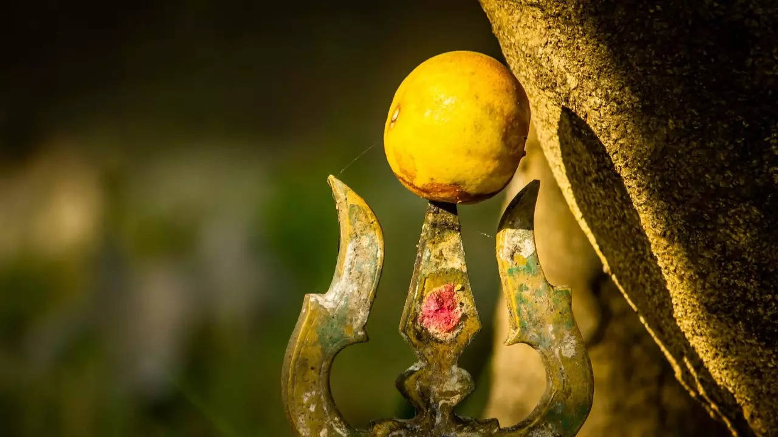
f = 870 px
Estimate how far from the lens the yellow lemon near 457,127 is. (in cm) roughly 24.6 centimetres
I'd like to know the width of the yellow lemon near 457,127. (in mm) roughly 44 millimetres
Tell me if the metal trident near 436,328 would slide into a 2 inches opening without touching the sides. no
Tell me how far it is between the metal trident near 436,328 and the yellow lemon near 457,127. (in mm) roughly 63 millimetres
